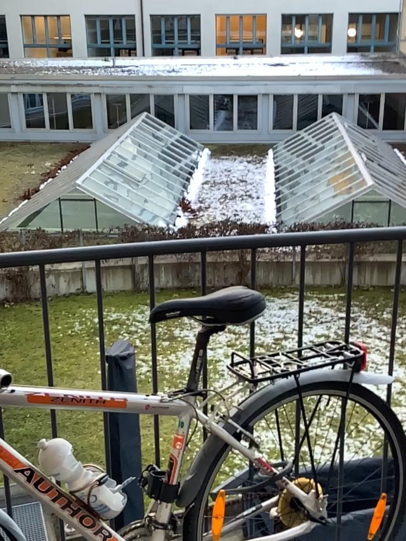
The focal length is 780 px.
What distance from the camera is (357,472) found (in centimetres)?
212

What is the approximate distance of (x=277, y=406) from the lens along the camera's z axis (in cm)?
192

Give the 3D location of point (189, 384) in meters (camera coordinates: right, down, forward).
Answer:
(-0.03, 0.26, 1.78)

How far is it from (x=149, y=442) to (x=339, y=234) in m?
0.68

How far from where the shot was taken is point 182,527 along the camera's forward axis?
187cm

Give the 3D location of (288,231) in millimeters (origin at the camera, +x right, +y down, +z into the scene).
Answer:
(210, -97, 1904)

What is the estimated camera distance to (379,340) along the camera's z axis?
2.00 metres

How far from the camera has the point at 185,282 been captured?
1869mm

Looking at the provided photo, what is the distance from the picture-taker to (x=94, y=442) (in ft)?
5.64

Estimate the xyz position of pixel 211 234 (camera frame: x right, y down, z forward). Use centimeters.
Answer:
(2, -9, 186)

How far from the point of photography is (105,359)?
171 cm

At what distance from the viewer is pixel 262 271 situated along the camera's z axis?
1.92 meters

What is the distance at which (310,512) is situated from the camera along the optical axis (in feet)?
6.69
